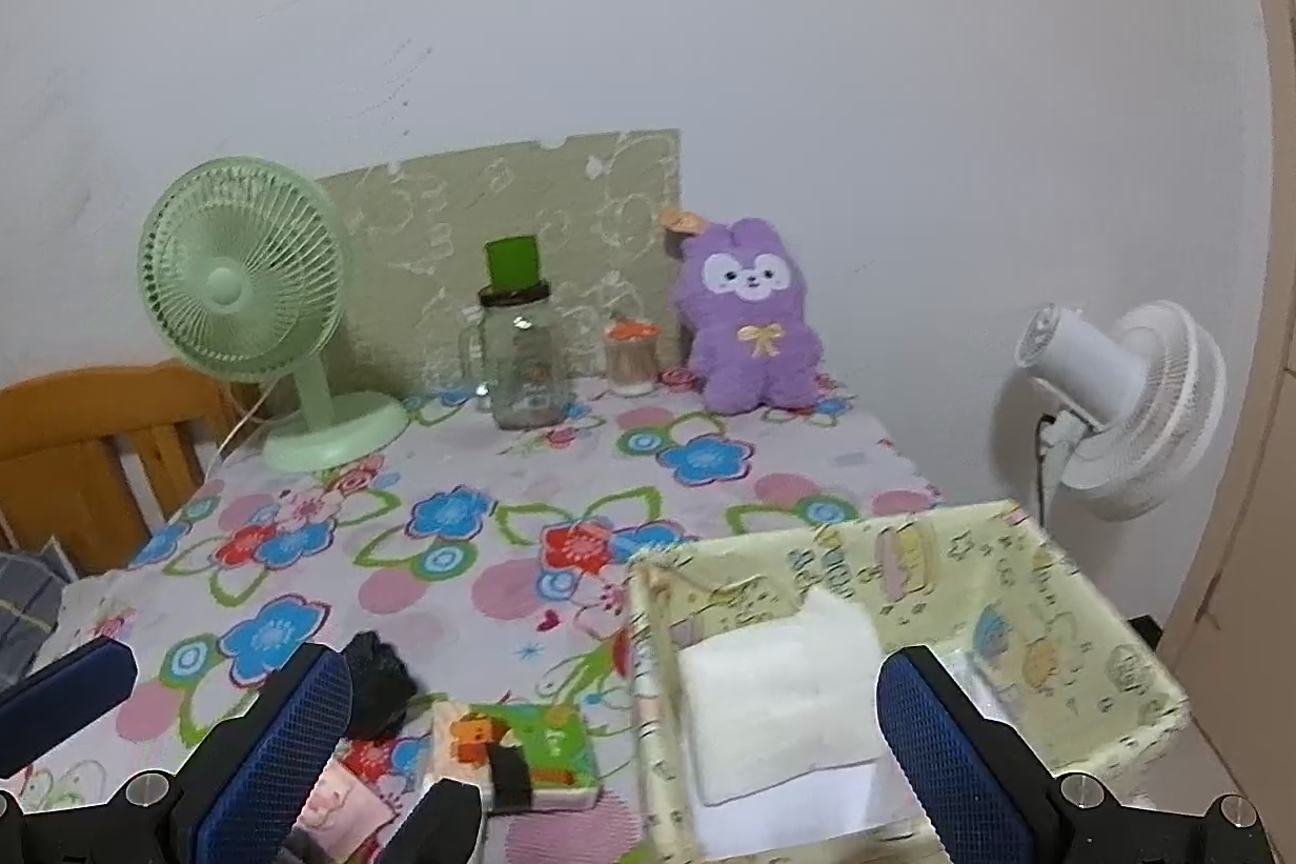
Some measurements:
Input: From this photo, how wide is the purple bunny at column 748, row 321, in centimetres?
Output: Roughly 13.5 cm.
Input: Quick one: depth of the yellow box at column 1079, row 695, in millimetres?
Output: I'd estimate 211 mm.
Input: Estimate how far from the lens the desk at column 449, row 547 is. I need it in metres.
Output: About 0.474 m.
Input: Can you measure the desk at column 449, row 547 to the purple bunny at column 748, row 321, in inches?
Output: Around 14.1 in, point to point.
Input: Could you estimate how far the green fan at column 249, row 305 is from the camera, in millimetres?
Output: 494 mm or so.
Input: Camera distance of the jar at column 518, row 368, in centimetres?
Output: It's 62.2 cm away.
